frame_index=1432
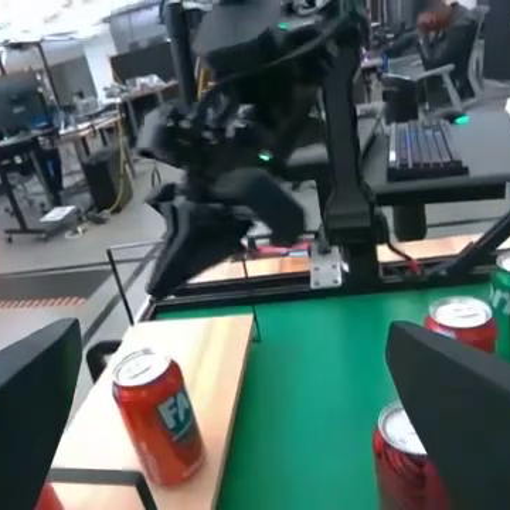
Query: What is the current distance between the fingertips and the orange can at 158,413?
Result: 12.5 inches
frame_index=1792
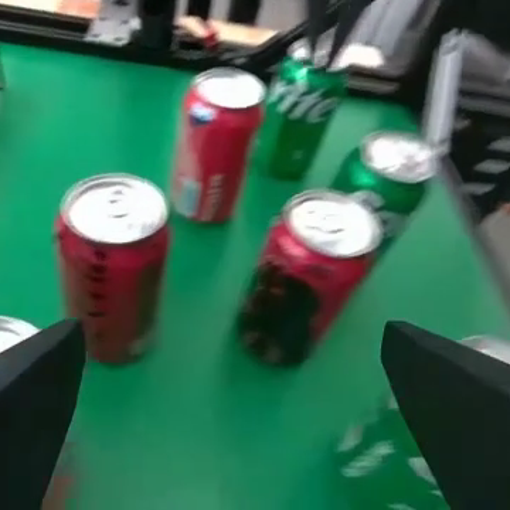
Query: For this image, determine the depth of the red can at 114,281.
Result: 9.7 inches
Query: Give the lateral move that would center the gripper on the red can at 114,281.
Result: Left: 2.1 inches
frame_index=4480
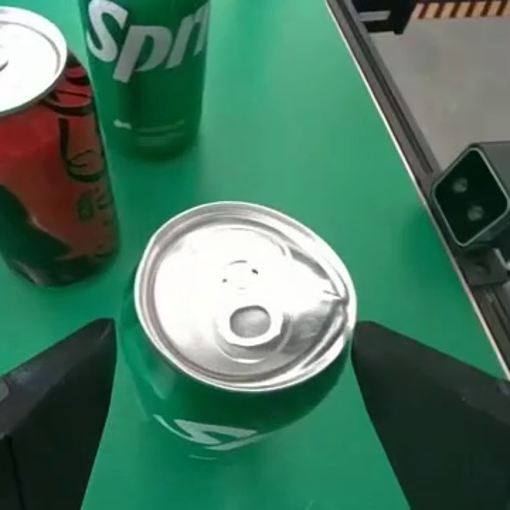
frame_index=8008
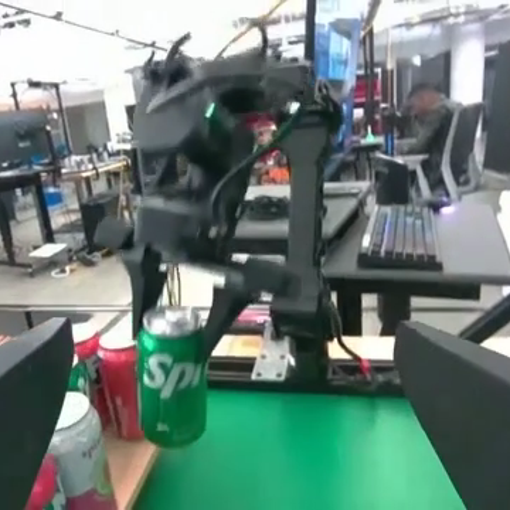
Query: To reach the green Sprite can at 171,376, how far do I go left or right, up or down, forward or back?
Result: Left: 1.2 inches, down: 6.6 inches and forward: 9.2 inches
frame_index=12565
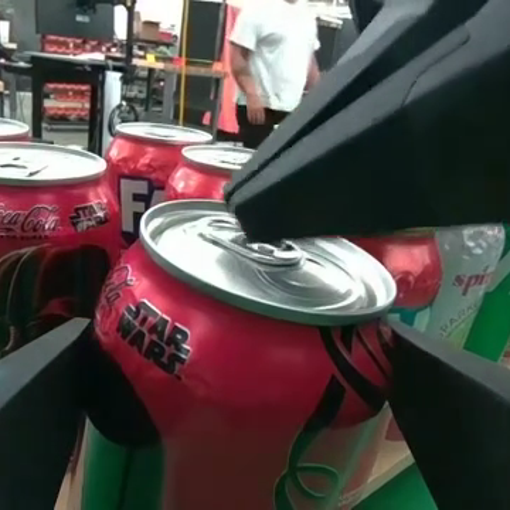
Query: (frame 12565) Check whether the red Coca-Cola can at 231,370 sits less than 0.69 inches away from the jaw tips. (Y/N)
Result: N
